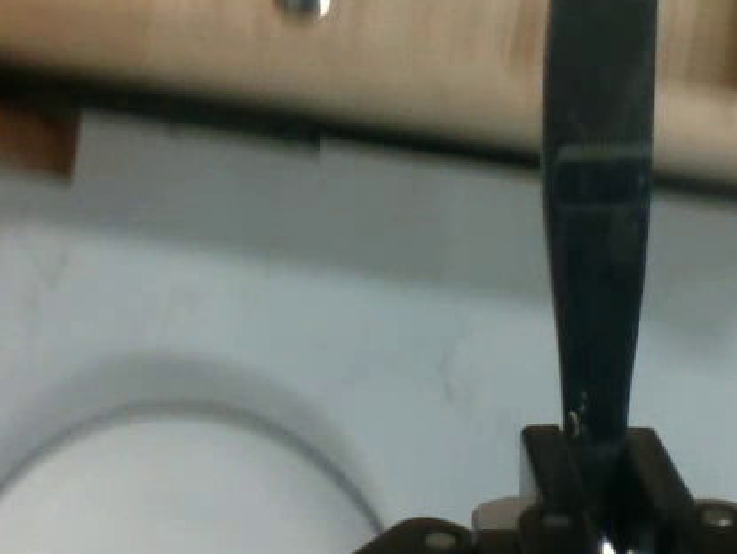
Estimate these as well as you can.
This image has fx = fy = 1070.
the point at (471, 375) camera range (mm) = 434
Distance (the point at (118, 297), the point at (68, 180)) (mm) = 52
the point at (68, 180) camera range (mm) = 447
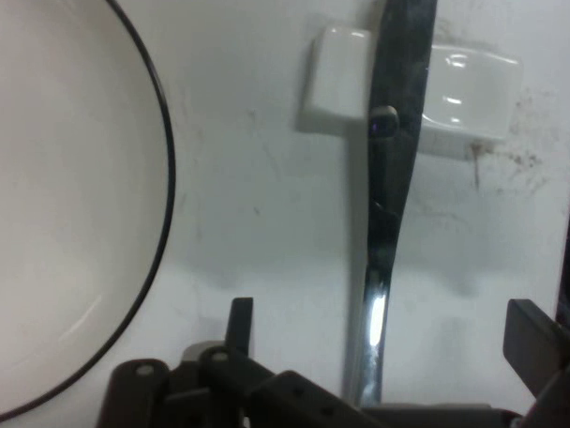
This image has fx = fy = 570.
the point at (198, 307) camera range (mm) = 233
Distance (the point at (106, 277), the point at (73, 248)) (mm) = 17
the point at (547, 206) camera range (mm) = 230
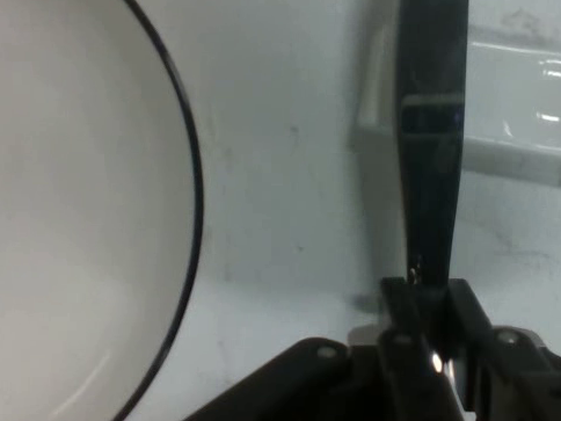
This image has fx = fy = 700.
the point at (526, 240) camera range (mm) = 225
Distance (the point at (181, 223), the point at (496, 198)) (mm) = 102
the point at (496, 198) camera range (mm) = 225
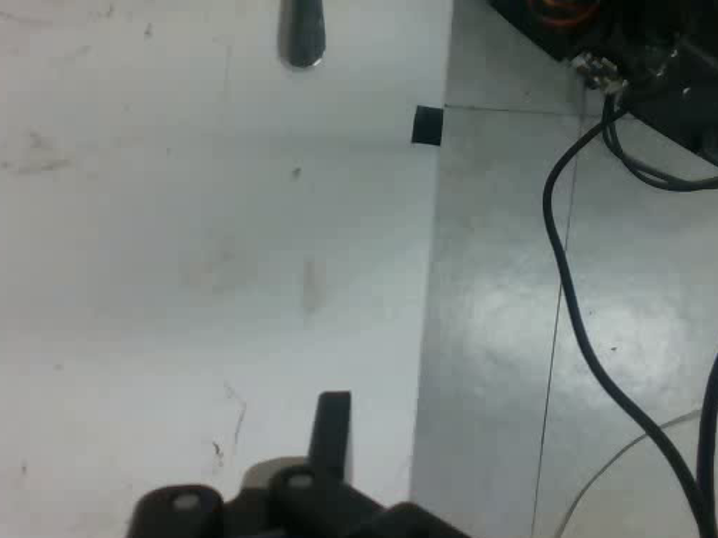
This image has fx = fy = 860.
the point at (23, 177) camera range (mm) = 432
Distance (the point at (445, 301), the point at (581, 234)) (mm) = 185
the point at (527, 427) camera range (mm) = 1074
